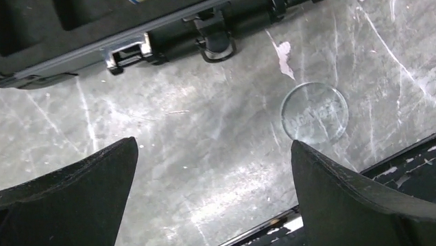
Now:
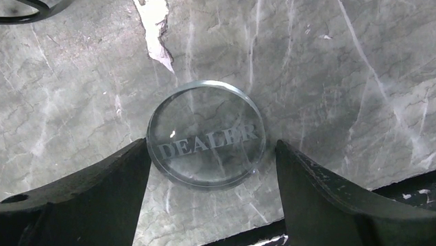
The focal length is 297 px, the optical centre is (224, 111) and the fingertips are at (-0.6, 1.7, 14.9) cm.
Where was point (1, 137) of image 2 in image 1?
[195, 129]
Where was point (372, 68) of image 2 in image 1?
[401, 64]
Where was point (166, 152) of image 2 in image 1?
[292, 125]
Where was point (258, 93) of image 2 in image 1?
[341, 86]
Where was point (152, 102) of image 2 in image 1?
[283, 97]
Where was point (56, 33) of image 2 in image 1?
[233, 66]
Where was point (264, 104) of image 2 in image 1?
[346, 91]
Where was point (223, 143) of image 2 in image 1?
[325, 116]
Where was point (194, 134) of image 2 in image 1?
[308, 112]
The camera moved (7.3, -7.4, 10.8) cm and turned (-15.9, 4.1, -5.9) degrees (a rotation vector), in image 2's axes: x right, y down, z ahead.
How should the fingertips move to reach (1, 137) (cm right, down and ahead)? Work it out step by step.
Match in image 1: (195, 129)
Lens distortion: small
Corrected for the turn = (195, 129) rotated by (15.9, -4.1, 5.9) degrees = (175, 41)
Disparity in x = 175 − 1 = 174 px
Pixels from centre = 175 − 224 = -49 px
Depth = (focal length × move right − pixels from centre × move ahead) / disparity = (297 × 7.3 − (-49) × 10.8) / 174 = (2168.1 − (-529.2)) / 174 = 2697.3 / 174 = 15.5 cm
Right of the camera ≈ -11.8 cm
Down from the camera ≈ 1.4 cm
From the fingertips = (right, down, depth) − fingertips = (-11.8, 1.4, 15.5) − (-0.6, 1.7, 14.9) = (-11.2, -0.3, 0.6) cm
Between the fingers? no
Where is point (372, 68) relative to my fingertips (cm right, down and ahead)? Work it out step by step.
Match in image 1: (401, 64)
Lens distortion: small
Corrected for the turn = (401, 64) rotated by (15.9, -4.1, 5.9) degrees = (394, -4)
Disparity in y = -4 − 68 = -72 px
Pixels from centre = -4 − 111 = -115 px
Depth = (focal length × move down − pixels from centre × move ahead) / disparity = (297 × (-7.4) − (-115) × 10.8) / (-72) = (-2197.8 − (-1242)) / (-72) = -955.8 / (-72) = 13.3 cm
Right of the camera = (x − centre x) × depth / focal length = (372 − 224) × 13.3 / 297 = 6.6 cm
Down from the camera = (y − centre y) × depth / focal length = (68 − 111) × 13.3 / 297 = -1.9 cm
From the fingertips = (right, down, depth) − fingertips = (6.6, -1.9, 13.3) − (-0.6, 1.7, 14.9) = (7.2, -3.6, -1.6) cm
Between the fingers? no
